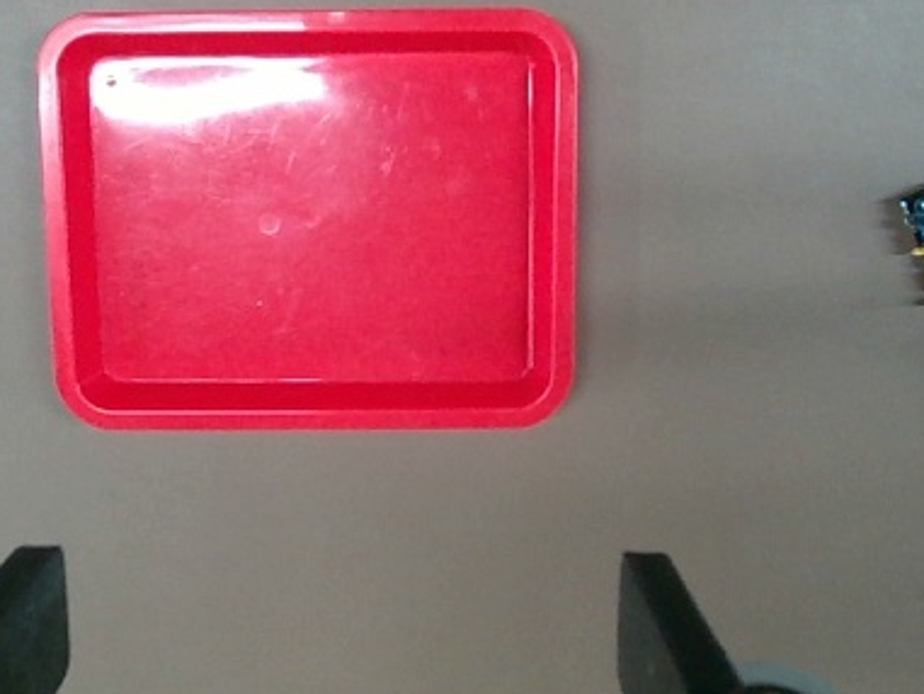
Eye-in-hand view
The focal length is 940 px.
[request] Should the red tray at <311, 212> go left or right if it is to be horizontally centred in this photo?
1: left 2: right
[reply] 2
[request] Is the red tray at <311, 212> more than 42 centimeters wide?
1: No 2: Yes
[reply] 1
